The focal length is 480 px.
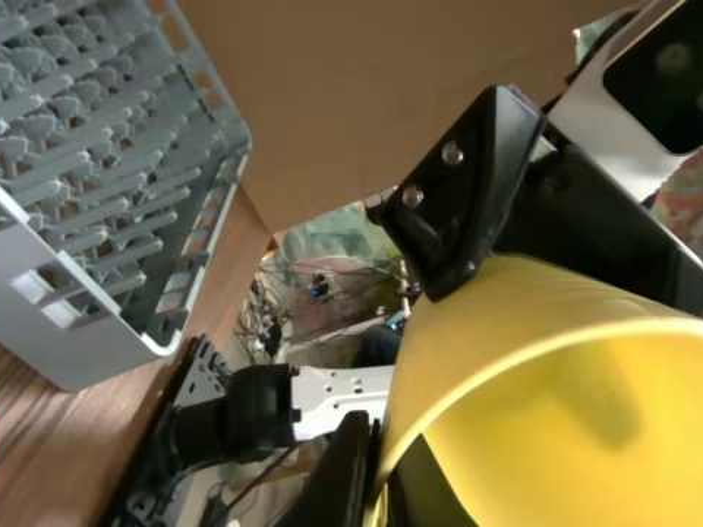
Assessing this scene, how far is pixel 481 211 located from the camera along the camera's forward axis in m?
0.119

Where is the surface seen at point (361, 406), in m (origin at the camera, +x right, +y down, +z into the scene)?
(0.010, 0.141, 0.468)

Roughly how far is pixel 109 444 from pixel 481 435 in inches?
17.00

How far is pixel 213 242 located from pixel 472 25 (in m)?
0.580

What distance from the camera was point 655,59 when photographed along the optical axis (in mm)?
138

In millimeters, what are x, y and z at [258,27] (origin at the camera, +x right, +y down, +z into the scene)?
(-153, -392, 797)

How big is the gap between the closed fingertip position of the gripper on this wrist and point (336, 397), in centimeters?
38.5

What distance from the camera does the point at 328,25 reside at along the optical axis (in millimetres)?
798

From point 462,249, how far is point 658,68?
0.089m

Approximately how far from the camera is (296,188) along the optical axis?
0.955 meters

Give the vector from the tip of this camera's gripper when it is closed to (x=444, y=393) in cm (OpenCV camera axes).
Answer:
(0.9, -1.4, -2.2)

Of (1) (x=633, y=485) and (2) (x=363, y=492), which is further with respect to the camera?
(1) (x=633, y=485)

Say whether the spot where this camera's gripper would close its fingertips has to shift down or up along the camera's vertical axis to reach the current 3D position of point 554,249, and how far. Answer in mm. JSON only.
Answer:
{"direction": "up", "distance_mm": 39}

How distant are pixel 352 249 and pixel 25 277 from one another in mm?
2536

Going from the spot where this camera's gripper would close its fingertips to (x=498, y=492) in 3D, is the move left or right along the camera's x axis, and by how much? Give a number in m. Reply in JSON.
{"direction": "right", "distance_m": 0.036}

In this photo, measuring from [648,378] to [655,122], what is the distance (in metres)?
0.086

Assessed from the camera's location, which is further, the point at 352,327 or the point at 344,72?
the point at 352,327

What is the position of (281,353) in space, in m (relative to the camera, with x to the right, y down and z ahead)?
(-0.405, 0.532, 2.840)

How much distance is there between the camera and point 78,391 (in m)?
0.444

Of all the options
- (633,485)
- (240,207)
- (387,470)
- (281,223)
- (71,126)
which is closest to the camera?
(387,470)

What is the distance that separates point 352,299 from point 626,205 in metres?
2.765

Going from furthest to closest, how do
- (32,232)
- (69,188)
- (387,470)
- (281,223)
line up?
(281,223) → (69,188) → (32,232) → (387,470)

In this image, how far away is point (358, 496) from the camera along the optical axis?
66 millimetres

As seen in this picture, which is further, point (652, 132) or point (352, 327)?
point (352, 327)

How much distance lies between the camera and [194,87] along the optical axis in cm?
74.0

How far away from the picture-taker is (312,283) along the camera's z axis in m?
2.962

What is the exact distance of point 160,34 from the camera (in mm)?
691
